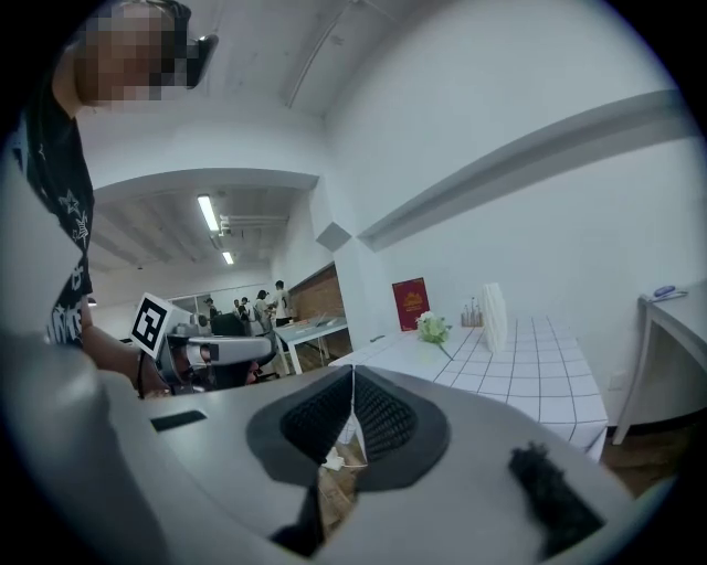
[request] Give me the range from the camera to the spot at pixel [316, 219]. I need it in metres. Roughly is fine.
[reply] 1.5
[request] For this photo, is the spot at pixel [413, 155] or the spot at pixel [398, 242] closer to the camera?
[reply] spot at pixel [413, 155]
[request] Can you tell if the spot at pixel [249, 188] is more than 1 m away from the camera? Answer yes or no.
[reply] yes
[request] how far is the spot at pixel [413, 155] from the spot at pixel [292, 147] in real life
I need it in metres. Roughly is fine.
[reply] 1.2
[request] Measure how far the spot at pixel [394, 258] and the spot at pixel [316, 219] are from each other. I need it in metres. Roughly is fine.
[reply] 0.8
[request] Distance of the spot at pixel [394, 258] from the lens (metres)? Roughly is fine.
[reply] 1.2
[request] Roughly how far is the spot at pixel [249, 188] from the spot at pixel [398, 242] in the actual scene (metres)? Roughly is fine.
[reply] 2.7
